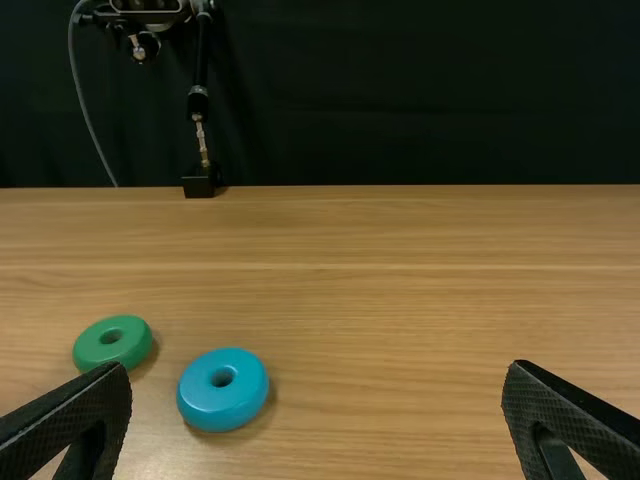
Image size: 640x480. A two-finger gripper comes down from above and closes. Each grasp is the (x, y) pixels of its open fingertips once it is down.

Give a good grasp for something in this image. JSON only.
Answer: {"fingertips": [[164, 415], [282, 377]]}

